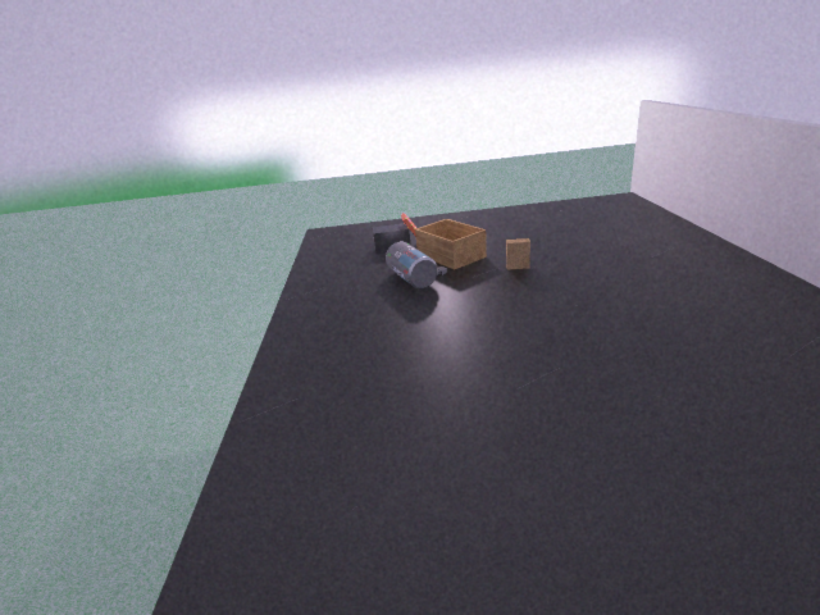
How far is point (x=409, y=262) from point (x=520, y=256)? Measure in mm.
235 mm
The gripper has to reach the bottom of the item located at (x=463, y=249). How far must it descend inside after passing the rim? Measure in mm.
60 mm
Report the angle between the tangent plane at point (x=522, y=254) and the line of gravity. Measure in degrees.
0 deg
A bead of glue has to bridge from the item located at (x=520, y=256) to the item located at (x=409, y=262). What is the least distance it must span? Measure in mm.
151 mm
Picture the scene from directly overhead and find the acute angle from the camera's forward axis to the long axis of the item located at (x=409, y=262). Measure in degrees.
22 deg
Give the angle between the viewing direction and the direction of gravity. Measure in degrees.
63 deg
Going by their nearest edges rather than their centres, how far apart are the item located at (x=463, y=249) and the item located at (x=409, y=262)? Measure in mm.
48 mm
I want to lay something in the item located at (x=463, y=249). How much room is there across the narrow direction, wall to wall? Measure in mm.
88 mm
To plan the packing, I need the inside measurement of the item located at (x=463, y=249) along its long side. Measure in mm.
125 mm
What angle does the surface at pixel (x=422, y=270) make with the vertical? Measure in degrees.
0 deg
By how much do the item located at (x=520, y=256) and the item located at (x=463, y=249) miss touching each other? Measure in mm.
70 mm
